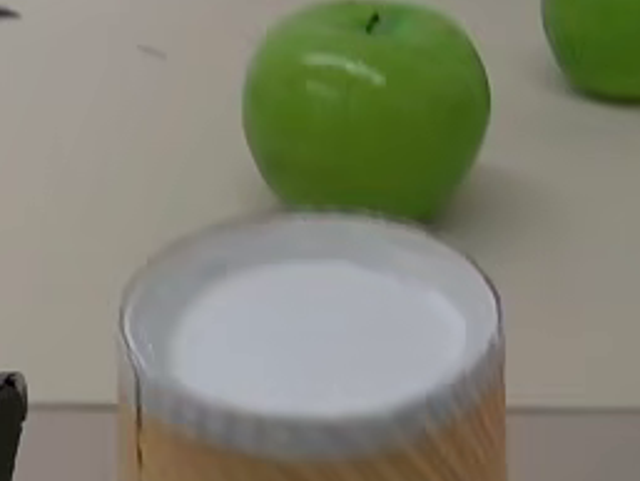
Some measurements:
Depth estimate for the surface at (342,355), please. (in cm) 12.7 cm
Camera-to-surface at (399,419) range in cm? 11.8 cm
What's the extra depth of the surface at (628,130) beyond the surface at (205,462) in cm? 27.5 cm
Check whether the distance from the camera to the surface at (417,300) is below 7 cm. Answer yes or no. no
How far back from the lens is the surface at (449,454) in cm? 12.4 cm
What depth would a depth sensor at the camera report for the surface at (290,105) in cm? 29.8 cm
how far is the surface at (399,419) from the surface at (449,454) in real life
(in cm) 1.1 cm
